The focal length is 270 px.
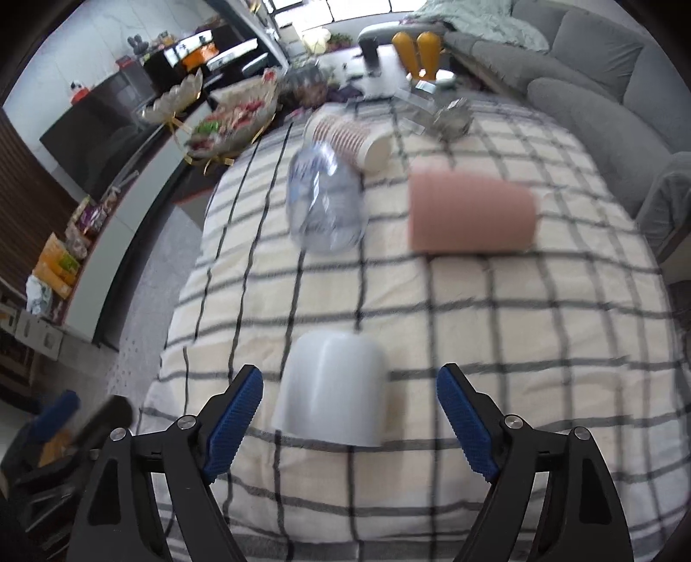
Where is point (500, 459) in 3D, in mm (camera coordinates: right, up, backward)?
(43, -47, -57)

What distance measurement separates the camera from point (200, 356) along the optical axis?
240 mm

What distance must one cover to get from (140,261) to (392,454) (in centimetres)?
174.5

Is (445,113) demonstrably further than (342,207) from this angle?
Yes

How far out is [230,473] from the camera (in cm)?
17.8

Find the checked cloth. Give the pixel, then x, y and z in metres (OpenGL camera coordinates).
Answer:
(518, 329), at (0.132, -0.025, -0.177)

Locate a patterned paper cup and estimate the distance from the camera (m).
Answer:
(350, 138), 0.257 m

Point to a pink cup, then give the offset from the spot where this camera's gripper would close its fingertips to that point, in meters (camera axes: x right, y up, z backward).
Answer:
[473,216], offset (0.089, 0.095, -0.043)

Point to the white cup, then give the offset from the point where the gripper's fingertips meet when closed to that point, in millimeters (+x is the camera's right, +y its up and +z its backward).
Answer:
[331, 391], offset (-11, -13, -4)

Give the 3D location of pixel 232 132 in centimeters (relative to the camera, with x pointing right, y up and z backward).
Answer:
(-28.5, 40.1, -51.3)

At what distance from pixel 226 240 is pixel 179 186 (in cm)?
183.5

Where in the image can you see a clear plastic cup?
(324, 203)

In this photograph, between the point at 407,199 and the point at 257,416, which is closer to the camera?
the point at 257,416

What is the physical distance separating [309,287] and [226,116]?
2.229ft

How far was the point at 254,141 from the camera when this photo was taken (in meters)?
0.53

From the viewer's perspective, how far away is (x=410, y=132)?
318 millimetres

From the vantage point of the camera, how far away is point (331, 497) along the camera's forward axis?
0.16 metres

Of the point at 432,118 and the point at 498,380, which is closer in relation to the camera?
the point at 498,380

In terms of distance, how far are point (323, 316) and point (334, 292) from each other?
0.077ft

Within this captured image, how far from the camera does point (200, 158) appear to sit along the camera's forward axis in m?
0.55

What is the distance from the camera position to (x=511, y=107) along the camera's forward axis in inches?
12.08

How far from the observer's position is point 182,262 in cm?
113.4
